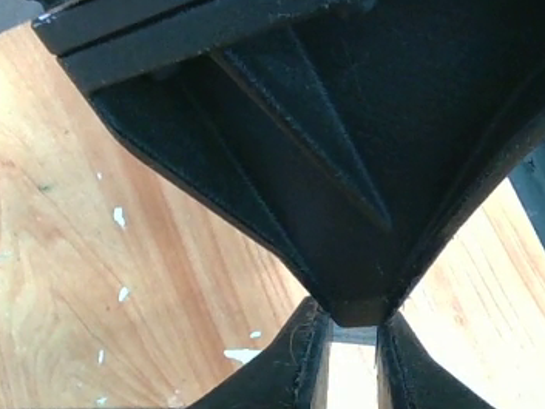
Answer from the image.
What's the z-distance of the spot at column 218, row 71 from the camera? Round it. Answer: 9 cm
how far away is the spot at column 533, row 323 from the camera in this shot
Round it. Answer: 21 cm
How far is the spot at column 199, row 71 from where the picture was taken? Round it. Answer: 9 cm
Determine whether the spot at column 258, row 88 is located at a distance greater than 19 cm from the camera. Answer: no
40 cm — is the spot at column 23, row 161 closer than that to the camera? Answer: yes
